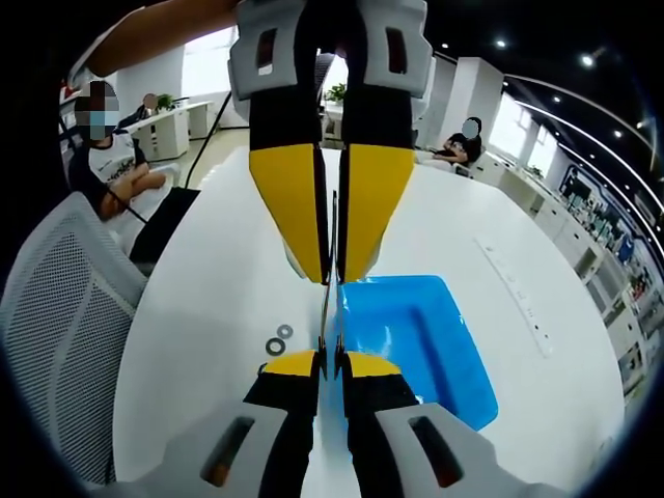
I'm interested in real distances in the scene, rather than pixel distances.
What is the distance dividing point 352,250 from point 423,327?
20.3 centimetres

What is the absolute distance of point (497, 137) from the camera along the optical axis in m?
3.158

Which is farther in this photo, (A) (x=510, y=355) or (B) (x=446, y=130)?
(B) (x=446, y=130)

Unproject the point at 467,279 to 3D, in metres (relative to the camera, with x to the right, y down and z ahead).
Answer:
(0.216, 0.042, 0.309)

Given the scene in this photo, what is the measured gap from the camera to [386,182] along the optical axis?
2.50 inches

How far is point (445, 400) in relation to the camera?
0.164 m

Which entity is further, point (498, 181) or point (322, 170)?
point (498, 181)

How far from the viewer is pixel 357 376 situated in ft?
0.261

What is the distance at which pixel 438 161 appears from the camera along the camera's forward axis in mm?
1864

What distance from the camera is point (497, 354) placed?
0.210 meters

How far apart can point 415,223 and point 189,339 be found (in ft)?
1.339

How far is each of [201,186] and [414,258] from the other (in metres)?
2.223

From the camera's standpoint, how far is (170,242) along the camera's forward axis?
0.871ft

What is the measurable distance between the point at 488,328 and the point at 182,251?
44.6 centimetres

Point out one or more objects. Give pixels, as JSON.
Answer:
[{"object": "thin tweezers", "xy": [324, 309]}]

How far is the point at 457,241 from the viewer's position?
0.387m

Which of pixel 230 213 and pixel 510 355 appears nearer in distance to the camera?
pixel 510 355

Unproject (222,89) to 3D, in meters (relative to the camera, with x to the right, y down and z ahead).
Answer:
(-2.192, -3.201, 2.973)
